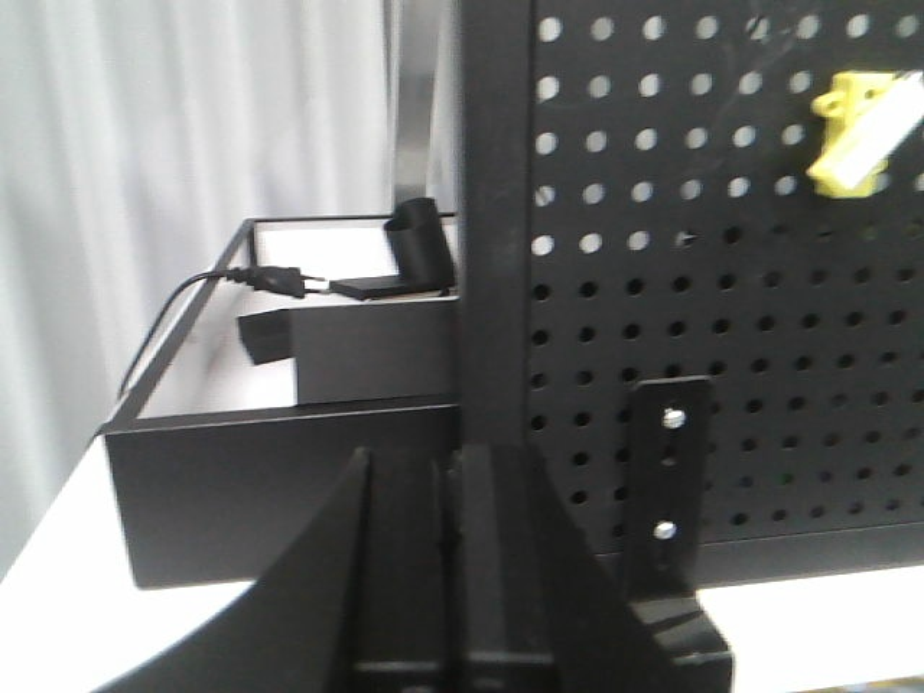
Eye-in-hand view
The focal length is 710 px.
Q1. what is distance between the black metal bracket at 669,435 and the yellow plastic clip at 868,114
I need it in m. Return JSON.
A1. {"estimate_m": 0.119}

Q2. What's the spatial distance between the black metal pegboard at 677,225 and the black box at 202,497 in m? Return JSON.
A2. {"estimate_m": 0.202}

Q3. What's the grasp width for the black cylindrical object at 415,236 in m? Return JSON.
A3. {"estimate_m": 0.047}

